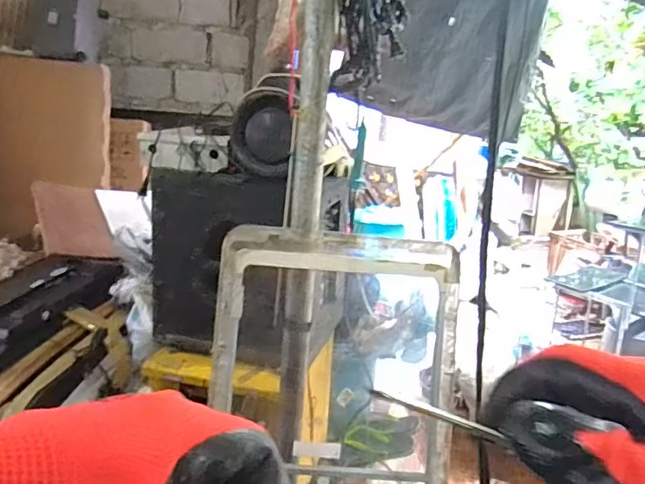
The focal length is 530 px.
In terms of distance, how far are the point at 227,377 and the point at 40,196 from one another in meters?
1.15

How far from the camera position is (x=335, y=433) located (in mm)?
1564

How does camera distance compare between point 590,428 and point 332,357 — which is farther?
point 332,357

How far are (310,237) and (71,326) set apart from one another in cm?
81.4

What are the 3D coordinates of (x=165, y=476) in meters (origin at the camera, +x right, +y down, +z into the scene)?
(-0.055, 0.083, 0.192)

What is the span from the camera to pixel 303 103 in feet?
2.83

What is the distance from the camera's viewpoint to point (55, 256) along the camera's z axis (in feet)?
5.14

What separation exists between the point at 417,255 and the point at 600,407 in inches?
27.74

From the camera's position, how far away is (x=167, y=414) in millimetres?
209

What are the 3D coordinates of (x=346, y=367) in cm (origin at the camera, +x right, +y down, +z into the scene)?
(7.3, 37.9, 162.6)

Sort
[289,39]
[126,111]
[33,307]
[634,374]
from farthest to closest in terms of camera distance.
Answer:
[126,111] → [33,307] → [289,39] → [634,374]

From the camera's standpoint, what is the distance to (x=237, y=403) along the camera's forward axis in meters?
1.14

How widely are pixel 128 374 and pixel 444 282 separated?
90.4 cm

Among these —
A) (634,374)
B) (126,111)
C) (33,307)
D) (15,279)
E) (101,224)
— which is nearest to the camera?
(634,374)

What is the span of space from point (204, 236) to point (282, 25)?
1.577ft

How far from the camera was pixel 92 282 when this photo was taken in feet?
4.84

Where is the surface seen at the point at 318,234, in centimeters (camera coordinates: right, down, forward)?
(-0.6, -1.3, 88.9)

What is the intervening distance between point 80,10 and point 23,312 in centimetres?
166.7

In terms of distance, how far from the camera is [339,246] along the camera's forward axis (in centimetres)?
88.3

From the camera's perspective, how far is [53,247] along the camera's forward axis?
61.95 inches

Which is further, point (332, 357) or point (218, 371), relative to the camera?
point (332, 357)

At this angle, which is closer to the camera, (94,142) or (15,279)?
(15,279)

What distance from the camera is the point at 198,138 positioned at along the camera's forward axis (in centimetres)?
120.4
